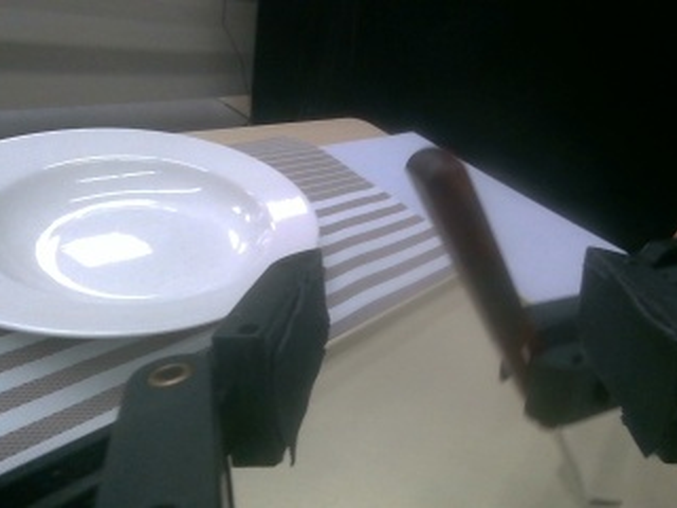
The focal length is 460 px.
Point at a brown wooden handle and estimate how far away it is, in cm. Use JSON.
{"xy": [513, 331], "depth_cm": 12.5}
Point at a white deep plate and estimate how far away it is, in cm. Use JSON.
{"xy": [130, 225], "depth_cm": 30.4}
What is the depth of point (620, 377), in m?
0.09
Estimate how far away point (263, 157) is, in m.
0.46
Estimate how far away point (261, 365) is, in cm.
6.8
